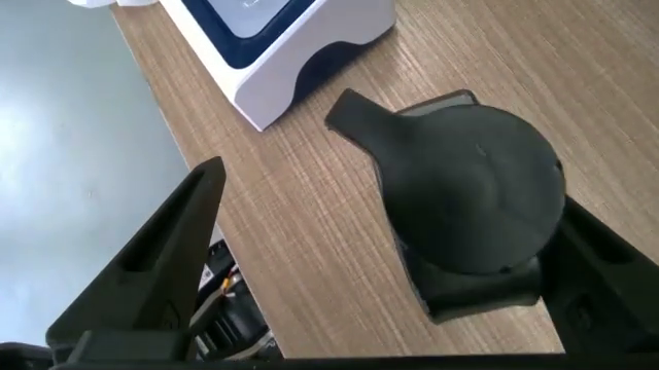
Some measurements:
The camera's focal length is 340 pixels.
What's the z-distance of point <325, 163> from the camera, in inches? 8.3
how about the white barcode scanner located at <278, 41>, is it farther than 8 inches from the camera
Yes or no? no
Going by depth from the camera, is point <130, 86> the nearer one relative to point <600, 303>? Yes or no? no
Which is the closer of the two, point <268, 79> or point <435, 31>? point <268, 79>
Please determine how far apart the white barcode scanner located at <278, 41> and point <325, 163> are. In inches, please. 3.1
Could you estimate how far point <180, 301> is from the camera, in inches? 3.4
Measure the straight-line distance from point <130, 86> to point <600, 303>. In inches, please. 54.0
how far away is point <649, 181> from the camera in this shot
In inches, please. 6.7
